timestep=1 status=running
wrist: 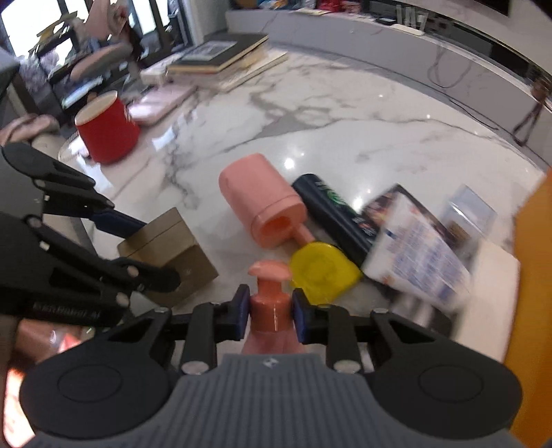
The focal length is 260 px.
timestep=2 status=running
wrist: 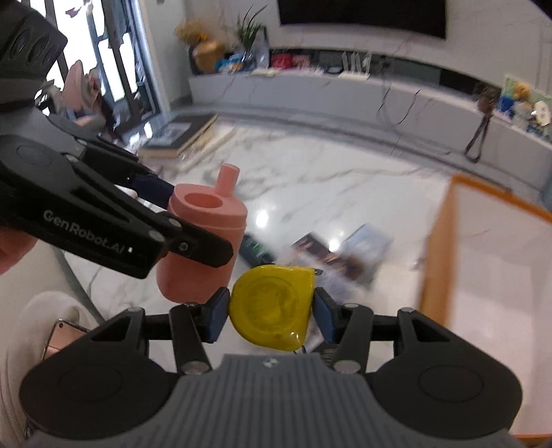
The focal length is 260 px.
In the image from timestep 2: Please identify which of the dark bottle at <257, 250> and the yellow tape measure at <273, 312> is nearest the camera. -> yellow tape measure
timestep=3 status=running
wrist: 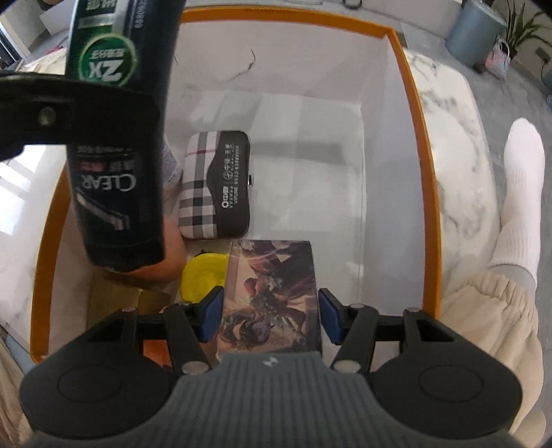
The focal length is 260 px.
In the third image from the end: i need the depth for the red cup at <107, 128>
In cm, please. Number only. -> 29.0
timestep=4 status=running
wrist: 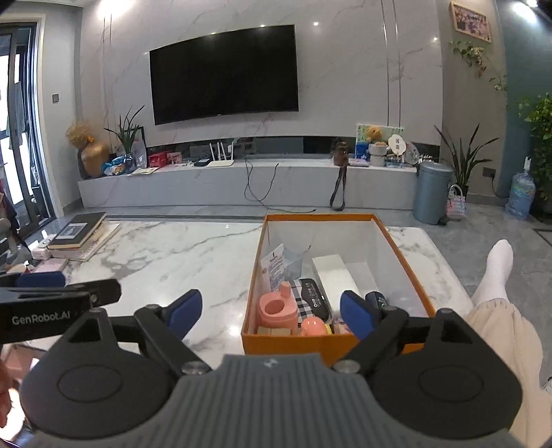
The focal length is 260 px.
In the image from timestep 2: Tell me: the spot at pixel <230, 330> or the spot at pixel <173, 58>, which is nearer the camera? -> spot at pixel <230, 330>
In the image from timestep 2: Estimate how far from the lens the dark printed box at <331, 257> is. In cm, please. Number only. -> 31.4
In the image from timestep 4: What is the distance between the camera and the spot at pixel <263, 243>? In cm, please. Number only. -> 40.4
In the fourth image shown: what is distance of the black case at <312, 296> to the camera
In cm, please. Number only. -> 41.0
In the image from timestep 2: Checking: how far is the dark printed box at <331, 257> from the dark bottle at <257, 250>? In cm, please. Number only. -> 9.1
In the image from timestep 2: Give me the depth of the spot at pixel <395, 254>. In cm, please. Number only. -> 33.1
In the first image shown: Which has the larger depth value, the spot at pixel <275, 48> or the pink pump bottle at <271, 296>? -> spot at pixel <275, 48>
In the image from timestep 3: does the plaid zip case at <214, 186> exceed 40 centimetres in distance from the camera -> no
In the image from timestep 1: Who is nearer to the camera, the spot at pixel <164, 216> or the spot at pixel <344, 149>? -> spot at pixel <164, 216>
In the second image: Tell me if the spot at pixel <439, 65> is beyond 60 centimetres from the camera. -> yes
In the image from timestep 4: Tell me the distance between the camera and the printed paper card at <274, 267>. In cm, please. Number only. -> 37.6
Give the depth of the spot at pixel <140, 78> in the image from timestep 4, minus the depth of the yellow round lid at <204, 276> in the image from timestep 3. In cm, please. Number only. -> 154.7
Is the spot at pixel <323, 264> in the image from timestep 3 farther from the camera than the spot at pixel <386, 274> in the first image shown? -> yes
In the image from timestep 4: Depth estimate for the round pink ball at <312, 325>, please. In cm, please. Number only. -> 25.7
